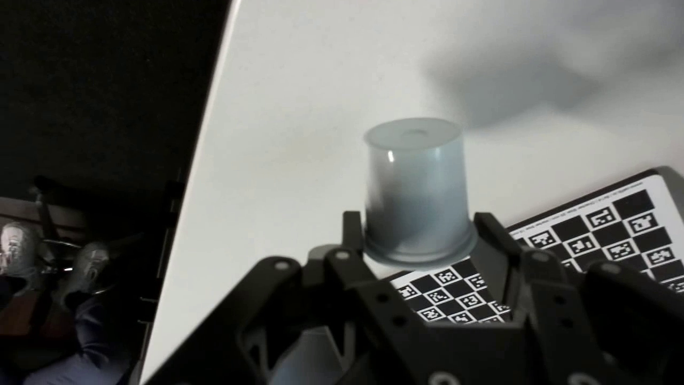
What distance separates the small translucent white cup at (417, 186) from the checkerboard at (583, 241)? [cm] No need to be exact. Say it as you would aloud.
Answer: twenty-one centimetres
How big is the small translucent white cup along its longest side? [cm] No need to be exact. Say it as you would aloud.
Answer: six centimetres
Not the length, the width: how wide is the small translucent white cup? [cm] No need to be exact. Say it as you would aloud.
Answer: four centimetres
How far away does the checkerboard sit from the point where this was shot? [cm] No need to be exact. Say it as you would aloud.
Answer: twenty-nine centimetres
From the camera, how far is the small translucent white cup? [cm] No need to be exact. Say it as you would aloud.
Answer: fourteen centimetres
